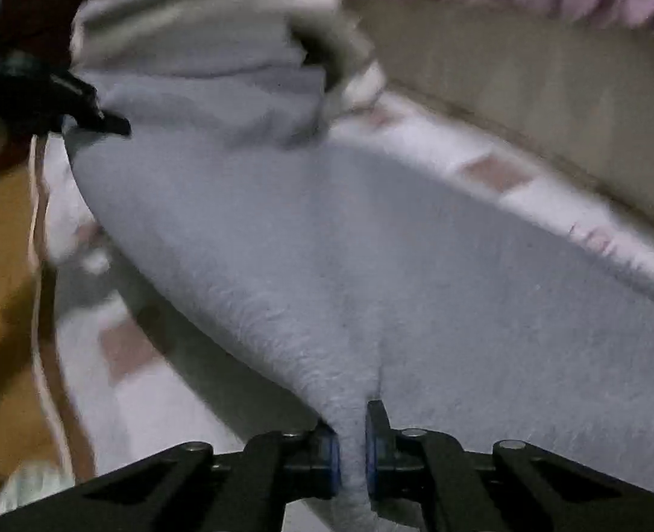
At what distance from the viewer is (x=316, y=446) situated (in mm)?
101

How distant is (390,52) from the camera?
2.326 feet

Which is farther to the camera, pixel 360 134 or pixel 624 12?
pixel 360 134

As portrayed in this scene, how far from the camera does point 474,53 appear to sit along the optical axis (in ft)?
1.81

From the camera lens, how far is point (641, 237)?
366 mm

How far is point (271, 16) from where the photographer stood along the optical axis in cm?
46.2

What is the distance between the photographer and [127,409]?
0.913ft

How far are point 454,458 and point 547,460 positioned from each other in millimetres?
20

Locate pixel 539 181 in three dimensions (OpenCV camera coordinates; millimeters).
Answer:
(224, -96, 449)

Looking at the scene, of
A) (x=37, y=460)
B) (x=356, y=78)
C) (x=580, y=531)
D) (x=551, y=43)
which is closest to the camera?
(x=580, y=531)

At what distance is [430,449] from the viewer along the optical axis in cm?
9.0

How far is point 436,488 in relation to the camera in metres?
0.07

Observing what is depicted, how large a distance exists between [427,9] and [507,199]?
0.35 m

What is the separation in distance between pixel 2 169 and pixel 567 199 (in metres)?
0.92

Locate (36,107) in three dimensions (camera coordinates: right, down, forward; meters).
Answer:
(-0.215, -0.125, 0.278)

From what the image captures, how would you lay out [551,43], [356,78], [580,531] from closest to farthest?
[580,531]
[551,43]
[356,78]

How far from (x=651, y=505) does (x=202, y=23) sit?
527 millimetres

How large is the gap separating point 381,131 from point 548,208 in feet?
0.81

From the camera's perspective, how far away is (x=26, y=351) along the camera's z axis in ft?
1.09

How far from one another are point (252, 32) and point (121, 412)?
0.41 m

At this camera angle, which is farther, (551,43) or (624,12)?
(551,43)

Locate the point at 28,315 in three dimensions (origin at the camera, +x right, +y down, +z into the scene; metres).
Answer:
(-0.285, 0.037, 0.370)

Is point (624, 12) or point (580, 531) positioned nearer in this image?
point (580, 531)
